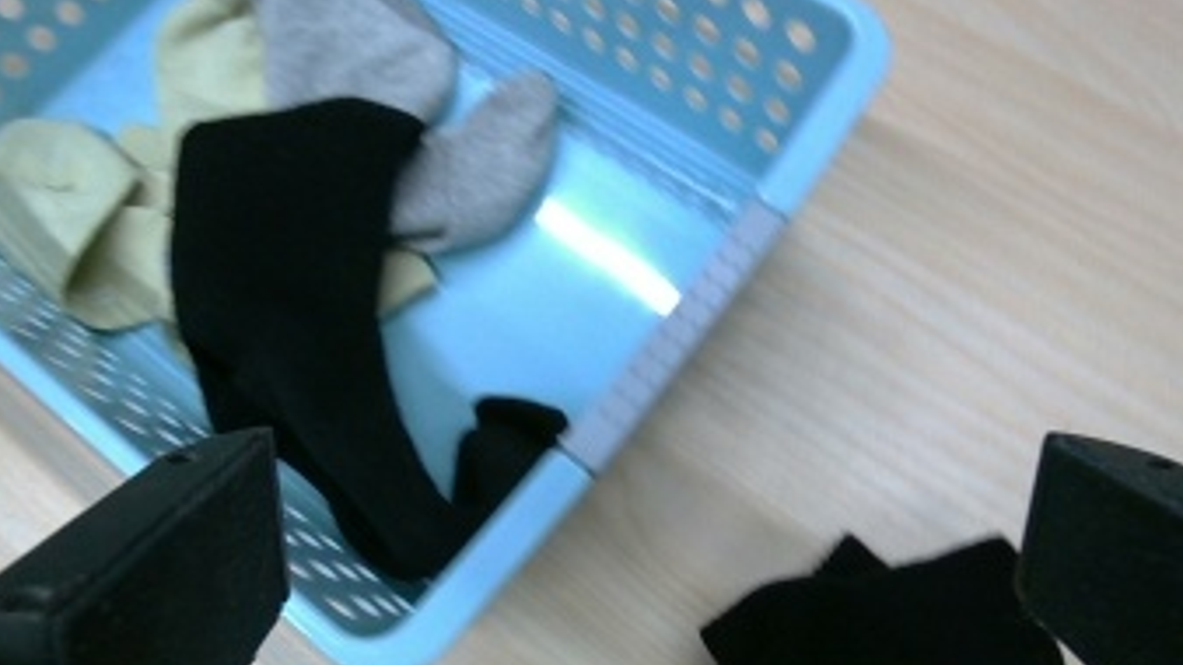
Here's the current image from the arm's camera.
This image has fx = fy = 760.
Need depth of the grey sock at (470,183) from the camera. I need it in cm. about 26.8 cm
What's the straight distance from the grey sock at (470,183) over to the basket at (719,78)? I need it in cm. about 9.1 cm
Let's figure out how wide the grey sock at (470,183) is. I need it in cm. about 4.2 cm
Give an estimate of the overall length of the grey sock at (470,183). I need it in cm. about 7.6 cm
